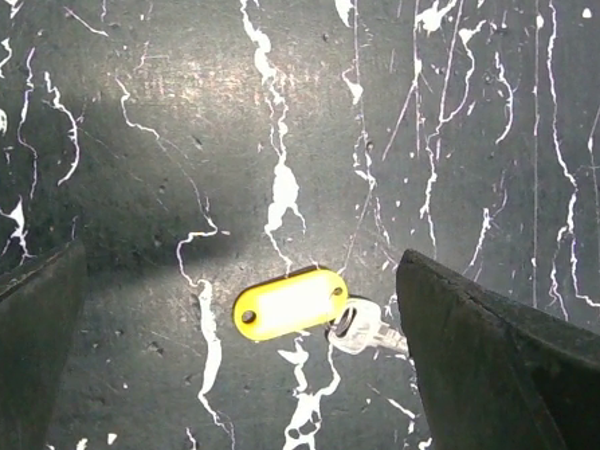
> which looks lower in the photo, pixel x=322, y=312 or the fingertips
Pixel x=322, y=312.
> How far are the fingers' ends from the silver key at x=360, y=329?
Roughly 0.107 metres.
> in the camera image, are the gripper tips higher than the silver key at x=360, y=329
Yes.
